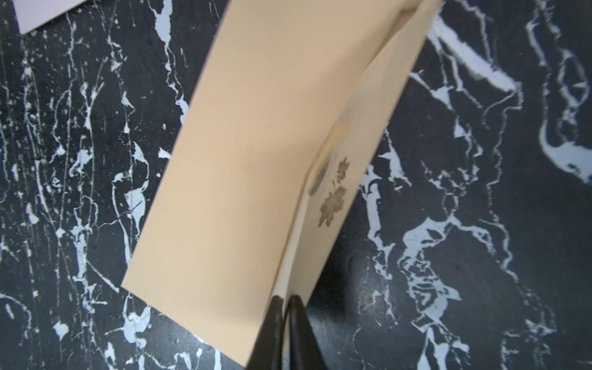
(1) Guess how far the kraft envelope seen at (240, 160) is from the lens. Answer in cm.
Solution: In this image, the depth of the kraft envelope seen at (240, 160) is roughly 12.4 centimetres.
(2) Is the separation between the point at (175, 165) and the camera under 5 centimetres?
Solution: No
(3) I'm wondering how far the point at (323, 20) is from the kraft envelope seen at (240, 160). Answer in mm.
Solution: Between the kraft envelope seen at (240, 160) and the point at (323, 20), the distance is 88 millimetres.
